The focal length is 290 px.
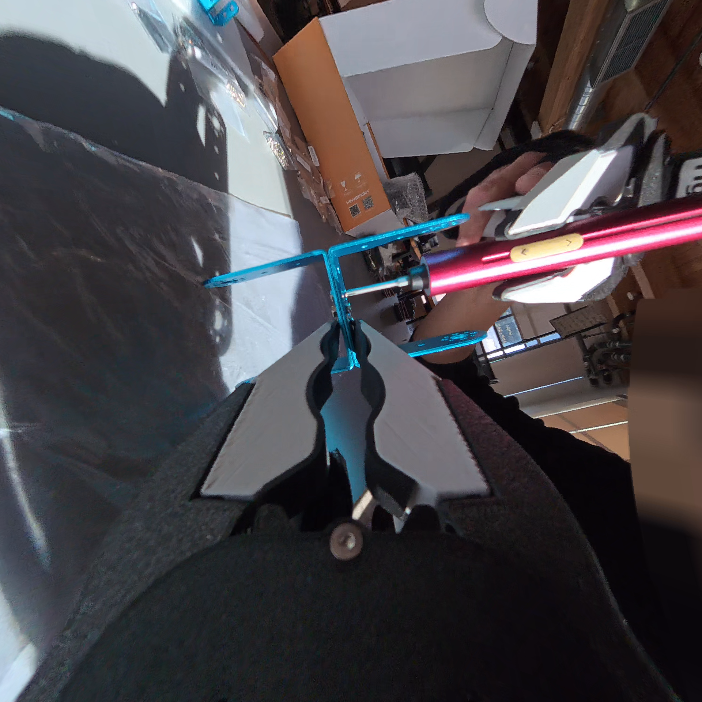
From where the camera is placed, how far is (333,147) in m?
0.464

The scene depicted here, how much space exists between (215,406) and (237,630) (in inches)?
4.90

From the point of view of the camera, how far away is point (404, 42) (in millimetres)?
404

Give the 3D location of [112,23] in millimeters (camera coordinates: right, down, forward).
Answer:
(-142, -195, 176)

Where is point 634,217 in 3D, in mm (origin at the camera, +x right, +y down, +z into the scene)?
(122, -58, 127)

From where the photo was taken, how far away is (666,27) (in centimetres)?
276.0

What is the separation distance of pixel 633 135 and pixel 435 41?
1.286 ft

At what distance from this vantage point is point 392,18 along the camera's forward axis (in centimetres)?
40.4

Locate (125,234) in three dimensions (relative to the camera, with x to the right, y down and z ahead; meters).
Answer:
(-0.106, -0.055, 0.139)

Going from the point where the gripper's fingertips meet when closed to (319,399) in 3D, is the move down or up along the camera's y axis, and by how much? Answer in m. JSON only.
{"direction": "down", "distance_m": 0.031}

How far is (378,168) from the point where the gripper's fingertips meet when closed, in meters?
0.722

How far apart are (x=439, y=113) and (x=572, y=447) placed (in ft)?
2.410

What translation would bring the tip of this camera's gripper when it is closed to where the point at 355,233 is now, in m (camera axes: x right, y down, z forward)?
(0.008, -0.198, 0.380)

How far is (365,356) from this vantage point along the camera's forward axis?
4.85 inches

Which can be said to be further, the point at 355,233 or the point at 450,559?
the point at 355,233

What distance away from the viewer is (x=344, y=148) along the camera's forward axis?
460 mm

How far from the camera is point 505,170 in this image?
180 millimetres

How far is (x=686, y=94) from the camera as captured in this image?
2684 mm

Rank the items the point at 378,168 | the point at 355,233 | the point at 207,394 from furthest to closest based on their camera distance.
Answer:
the point at 378,168 > the point at 355,233 > the point at 207,394

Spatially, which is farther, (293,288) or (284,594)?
(293,288)

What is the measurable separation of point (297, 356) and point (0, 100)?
14.9cm

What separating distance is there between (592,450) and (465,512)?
408 mm

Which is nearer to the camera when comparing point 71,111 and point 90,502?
point 90,502

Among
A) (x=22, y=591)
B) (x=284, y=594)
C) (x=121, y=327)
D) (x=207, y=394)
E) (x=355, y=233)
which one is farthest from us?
(x=355, y=233)

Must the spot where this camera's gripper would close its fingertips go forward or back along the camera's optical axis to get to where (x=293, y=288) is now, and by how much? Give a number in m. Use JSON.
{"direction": "forward", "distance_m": 0.120}

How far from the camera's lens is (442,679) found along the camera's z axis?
0.038 meters

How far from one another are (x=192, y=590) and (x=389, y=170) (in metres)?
2.746
